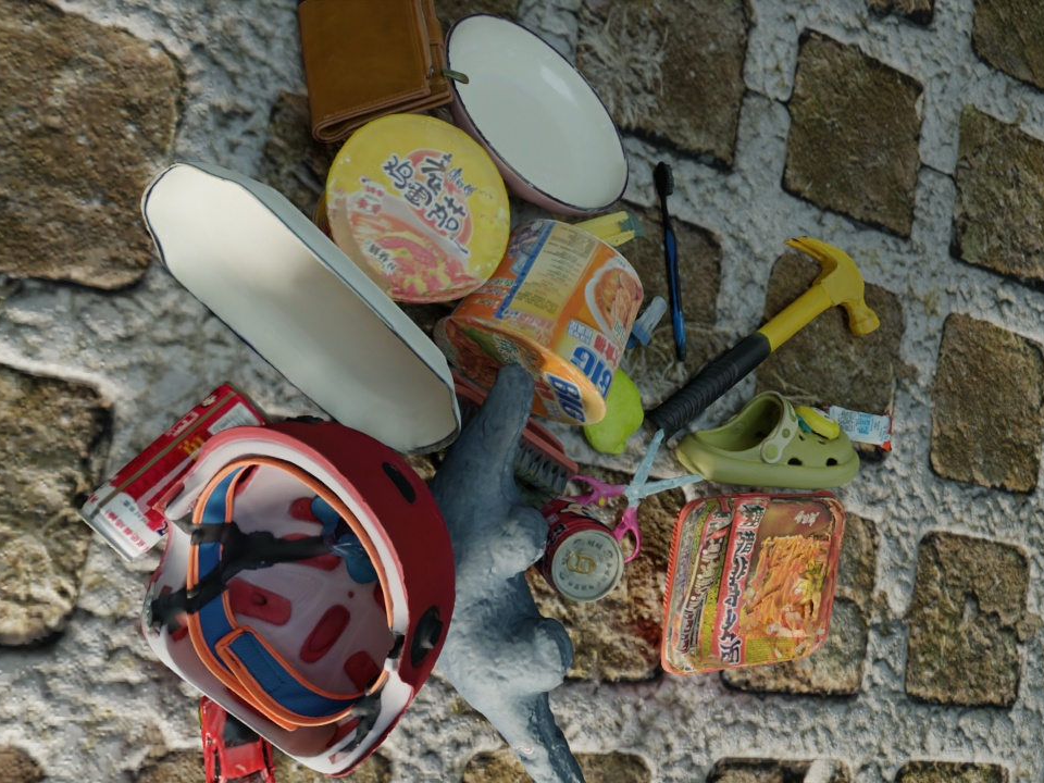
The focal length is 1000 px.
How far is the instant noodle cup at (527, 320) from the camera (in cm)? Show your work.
Edges: (435, 326), (605, 414)
Actual size ≈ 15.3 cm
Size in pixels = √((605 - 435)² + (414 - 326)²) = 191 px
Depth = focal length × actual size / size in pixels = 1000 × 15.3 / 191 = 80.1 cm
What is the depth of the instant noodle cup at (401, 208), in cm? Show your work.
Edges: (318, 207), (509, 207)
Actual size ≈ 14.5 cm
Size in pixels = 509 - 318 = 191 px
Depth = focal length × actual size / size in pixels = 1000 × 14.5 / 191 = 75.9 cm
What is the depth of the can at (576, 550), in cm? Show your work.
Edges: (578, 502), (578, 602)
Actual size ≈ 8.2 cm
Size in pixels = 602 - 502 = 100 px
Depth = focal length × actual size / size in pixels = 1000 × 8.2 / 100 = 82.0 cm
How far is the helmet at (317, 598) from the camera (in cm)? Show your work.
Edges: (319, 420), (322, 773)
Actual size ≈ 24.1 cm
Size in pixels = √((322 - 319)² + (773 - 420)²) = 353 px
Depth = focal length × actual size / size in pixels = 1000 × 24.1 / 353 = 68.3 cm
